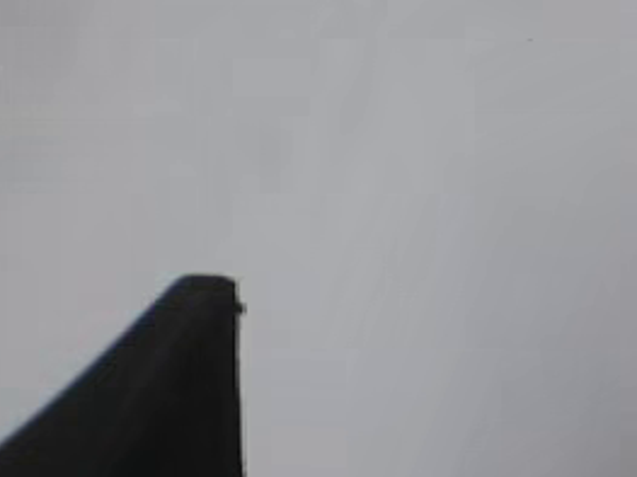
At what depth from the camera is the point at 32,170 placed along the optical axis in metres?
0.450

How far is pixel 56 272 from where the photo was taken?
1.394ft

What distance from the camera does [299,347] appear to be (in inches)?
15.67

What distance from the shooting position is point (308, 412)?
1.263 feet

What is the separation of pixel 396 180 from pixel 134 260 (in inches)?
3.72

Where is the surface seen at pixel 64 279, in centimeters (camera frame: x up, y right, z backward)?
(-1.3, -8.5, -42.3)

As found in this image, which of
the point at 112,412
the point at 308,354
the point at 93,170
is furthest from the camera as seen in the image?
the point at 93,170

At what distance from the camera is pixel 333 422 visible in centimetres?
38.2

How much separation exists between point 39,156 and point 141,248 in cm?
5.9

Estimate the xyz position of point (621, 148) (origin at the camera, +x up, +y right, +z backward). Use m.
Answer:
(0.032, 0.110, -0.425)

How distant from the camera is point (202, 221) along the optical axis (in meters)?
0.429

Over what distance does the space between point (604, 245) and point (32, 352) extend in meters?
0.192

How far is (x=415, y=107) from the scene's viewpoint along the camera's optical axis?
1.465 ft

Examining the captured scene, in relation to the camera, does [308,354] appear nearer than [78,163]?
Yes

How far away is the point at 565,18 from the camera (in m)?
0.462

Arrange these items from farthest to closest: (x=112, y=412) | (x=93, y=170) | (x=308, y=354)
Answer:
(x=93, y=170) > (x=308, y=354) > (x=112, y=412)

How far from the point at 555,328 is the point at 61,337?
162mm

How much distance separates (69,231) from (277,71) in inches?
3.85

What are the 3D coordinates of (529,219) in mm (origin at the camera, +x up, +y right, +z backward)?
(6, 74, -413)

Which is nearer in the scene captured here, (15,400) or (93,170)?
(15,400)

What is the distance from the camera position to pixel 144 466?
9.3cm

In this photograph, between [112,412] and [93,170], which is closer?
[112,412]
